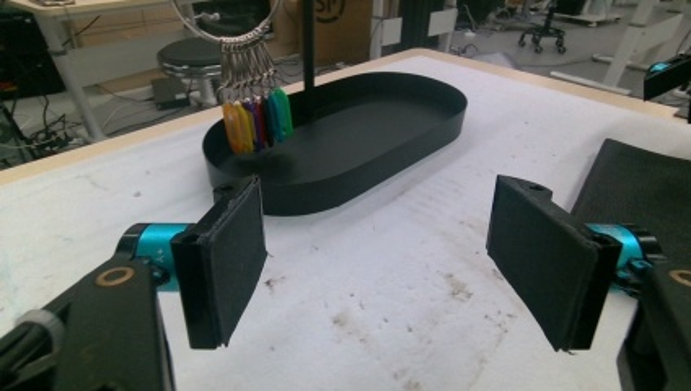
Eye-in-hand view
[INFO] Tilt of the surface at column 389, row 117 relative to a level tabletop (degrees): 1
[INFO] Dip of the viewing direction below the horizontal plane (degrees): 37
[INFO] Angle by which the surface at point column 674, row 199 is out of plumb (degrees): 90
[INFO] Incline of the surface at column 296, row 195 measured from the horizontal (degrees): 89
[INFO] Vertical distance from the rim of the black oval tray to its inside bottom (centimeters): 3
